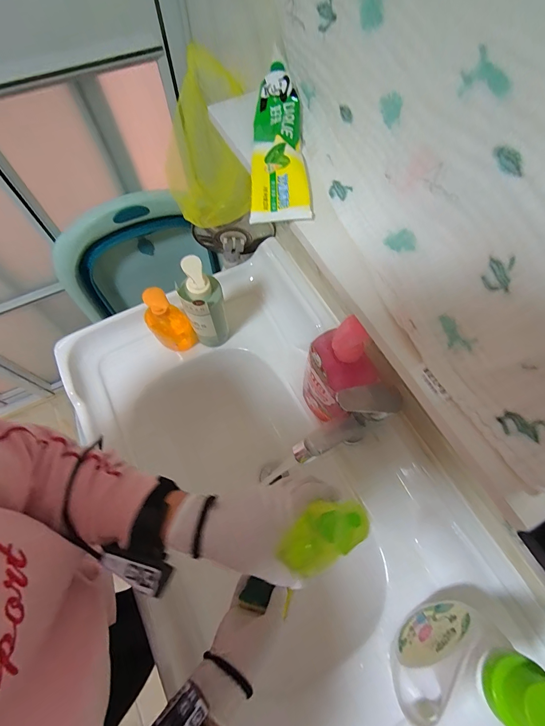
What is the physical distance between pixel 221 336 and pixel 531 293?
499 mm

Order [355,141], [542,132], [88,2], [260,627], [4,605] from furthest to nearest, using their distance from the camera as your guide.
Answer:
1. [88,2]
2. [260,627]
3. [355,141]
4. [4,605]
5. [542,132]

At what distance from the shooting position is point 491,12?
0.17 meters

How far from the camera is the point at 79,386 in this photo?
0.64 m

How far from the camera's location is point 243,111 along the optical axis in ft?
1.35

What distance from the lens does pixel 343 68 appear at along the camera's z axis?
28.5cm

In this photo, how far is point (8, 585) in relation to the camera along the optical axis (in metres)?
0.23

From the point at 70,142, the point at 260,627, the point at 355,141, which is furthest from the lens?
the point at 70,142

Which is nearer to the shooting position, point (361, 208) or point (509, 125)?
point (509, 125)

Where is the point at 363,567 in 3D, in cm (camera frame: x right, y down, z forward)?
(14.8, 33.2, 53.6)

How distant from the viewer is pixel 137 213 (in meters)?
0.82

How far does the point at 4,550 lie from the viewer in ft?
0.79

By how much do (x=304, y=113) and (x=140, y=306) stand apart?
17.73 inches

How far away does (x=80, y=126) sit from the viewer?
713 millimetres

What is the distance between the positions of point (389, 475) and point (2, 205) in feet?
3.25

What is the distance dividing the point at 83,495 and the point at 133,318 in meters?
0.41

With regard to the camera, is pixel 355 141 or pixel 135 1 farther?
pixel 135 1

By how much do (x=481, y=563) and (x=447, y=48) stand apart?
57.0 centimetres

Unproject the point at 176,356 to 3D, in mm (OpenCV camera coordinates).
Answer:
(-197, -13, 676)

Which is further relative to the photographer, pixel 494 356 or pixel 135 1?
pixel 135 1

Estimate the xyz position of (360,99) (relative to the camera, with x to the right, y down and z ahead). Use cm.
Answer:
(7.5, -22.3, 27.9)

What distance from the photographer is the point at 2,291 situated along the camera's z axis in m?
0.91

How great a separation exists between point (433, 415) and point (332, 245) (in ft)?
0.57
